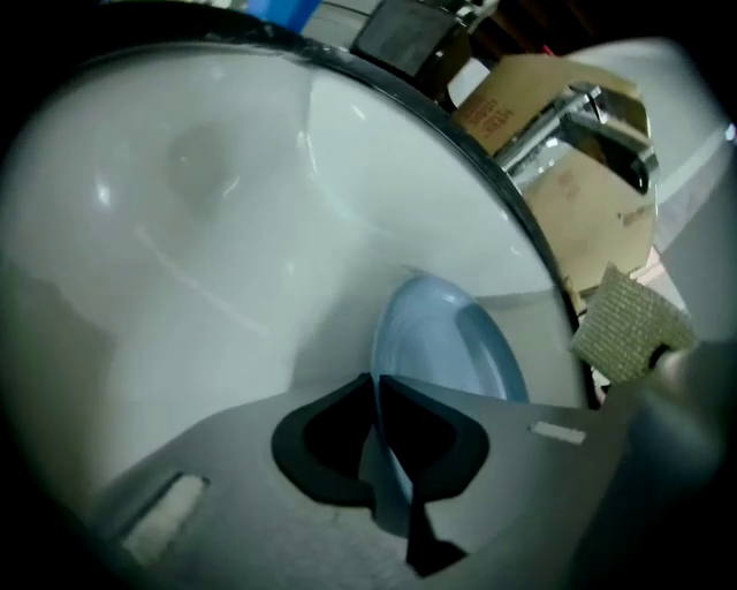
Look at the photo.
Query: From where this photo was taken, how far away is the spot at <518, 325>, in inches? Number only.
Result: 9.1
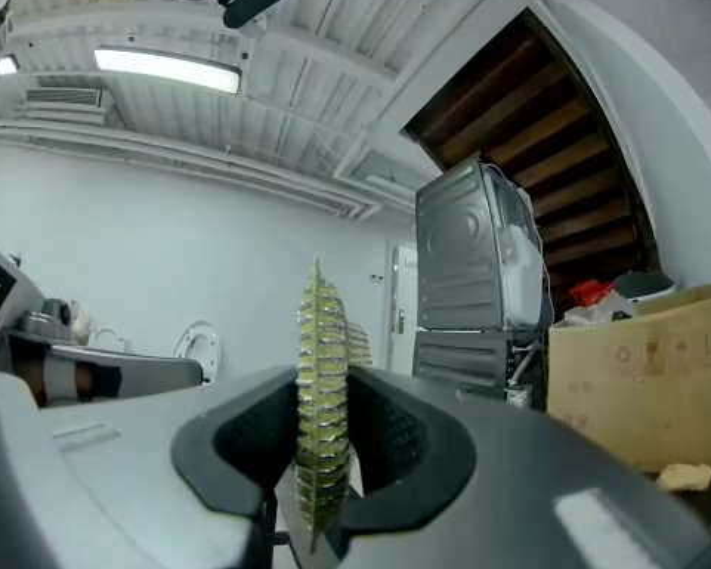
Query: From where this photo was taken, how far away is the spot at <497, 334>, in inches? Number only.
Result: 31.2
